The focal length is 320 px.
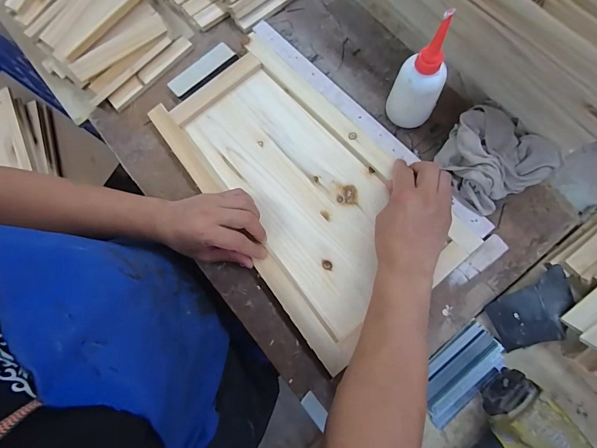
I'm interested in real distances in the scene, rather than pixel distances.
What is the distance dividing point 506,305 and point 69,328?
18.11 inches

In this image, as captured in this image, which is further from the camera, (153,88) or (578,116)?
(153,88)

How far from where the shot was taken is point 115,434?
21.9cm

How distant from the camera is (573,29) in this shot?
0.312 meters

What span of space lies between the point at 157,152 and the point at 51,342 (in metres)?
0.334

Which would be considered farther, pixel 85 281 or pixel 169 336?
pixel 169 336

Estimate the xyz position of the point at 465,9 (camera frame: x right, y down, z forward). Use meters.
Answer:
(0.200, -0.257, 0.381)

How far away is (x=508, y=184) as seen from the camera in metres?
0.420

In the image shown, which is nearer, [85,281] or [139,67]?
[85,281]

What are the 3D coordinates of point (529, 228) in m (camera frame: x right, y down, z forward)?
(0.309, 0.006, 0.425)

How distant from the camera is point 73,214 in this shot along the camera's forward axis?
1.267 feet

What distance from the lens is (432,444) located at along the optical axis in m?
0.392

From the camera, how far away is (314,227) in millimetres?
438

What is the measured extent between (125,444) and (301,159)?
0.362 metres

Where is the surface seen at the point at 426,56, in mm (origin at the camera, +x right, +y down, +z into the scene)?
(145, -190, 359)

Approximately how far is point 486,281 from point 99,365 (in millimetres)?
441

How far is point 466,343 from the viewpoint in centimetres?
39.9

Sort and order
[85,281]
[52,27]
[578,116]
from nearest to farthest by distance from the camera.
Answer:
[85,281] → [578,116] → [52,27]

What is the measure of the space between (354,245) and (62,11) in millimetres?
584

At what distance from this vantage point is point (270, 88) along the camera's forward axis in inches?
18.99

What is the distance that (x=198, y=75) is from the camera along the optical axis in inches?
19.28

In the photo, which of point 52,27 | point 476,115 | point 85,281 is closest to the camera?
point 85,281

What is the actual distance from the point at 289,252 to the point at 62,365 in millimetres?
268
